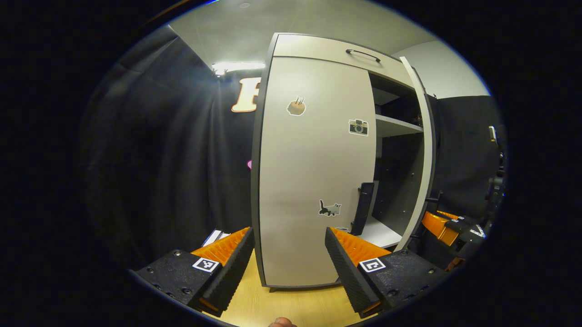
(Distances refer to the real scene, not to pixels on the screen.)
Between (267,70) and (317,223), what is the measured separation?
0.42 metres

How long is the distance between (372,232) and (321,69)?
25.18 inches

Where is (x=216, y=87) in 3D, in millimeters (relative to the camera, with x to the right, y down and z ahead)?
(-539, -633, 807)

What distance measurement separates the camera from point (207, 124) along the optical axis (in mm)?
788

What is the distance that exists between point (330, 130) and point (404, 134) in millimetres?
380

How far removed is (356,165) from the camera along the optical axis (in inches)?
11.46

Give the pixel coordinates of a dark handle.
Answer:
[362,54]

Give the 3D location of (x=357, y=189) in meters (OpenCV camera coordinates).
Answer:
(0.147, 0.061, 0.296)

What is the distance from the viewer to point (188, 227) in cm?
60.0

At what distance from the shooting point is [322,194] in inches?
11.63

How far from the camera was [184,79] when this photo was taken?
1.538 feet

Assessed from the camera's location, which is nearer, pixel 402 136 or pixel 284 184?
pixel 284 184

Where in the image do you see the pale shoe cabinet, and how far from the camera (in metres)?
(314, 182), 0.293 metres

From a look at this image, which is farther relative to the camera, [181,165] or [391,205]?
[181,165]

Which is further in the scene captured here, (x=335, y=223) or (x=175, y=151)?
(x=175, y=151)

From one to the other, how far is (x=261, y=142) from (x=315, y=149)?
0.358 ft

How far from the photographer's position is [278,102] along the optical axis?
276 mm

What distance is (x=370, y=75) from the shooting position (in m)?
0.30

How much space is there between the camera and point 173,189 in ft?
1.80
